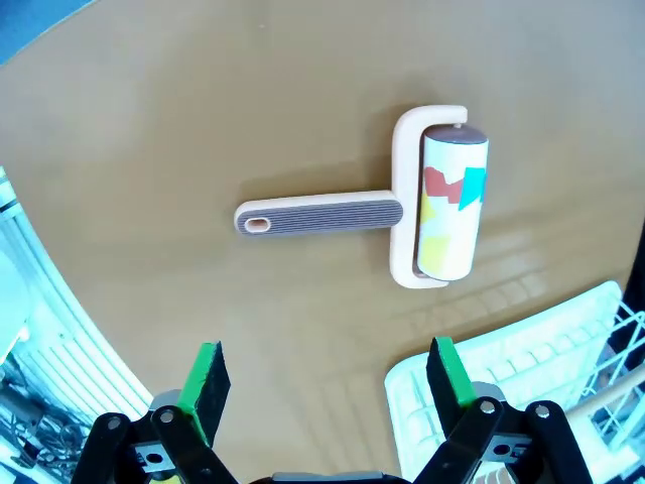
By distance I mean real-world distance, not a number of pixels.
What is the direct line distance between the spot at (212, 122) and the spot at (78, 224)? ~13.4 centimetres
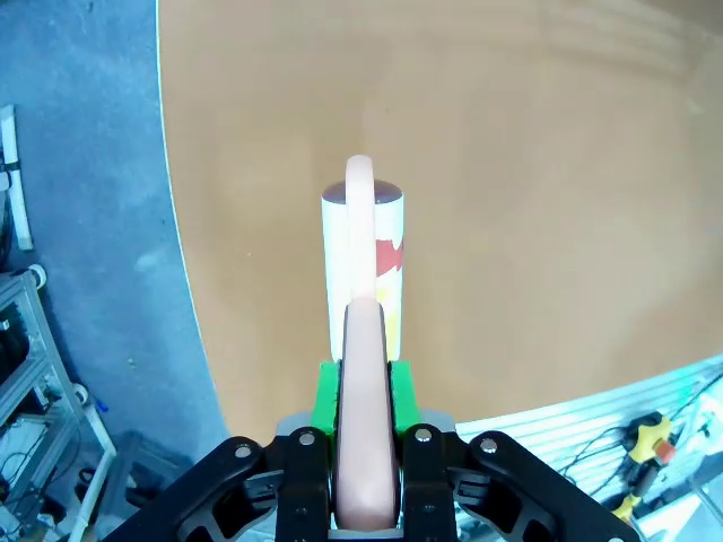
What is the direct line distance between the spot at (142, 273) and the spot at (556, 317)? ~115.9 centimetres
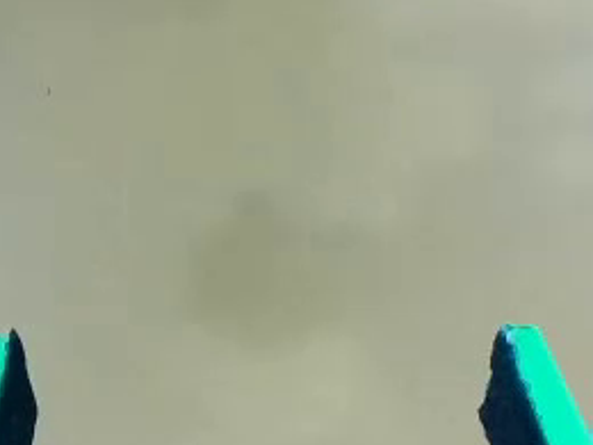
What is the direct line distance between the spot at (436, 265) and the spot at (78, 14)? ~16.6 centimetres
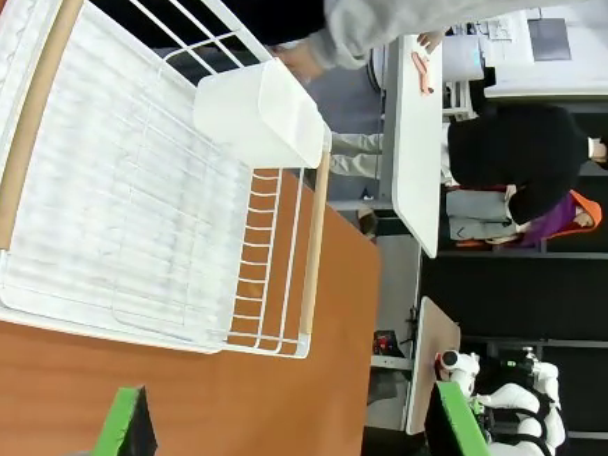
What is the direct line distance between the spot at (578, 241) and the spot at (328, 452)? ~455.1 centimetres
